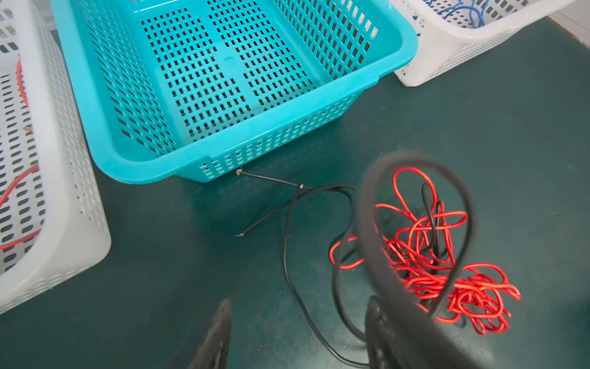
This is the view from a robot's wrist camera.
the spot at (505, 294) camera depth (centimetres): 22
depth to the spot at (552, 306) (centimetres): 22
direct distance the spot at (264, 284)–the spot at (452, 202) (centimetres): 22
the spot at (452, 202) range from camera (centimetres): 26
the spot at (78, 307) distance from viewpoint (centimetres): 21
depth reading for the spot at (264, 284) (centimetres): 22
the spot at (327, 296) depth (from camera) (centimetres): 22
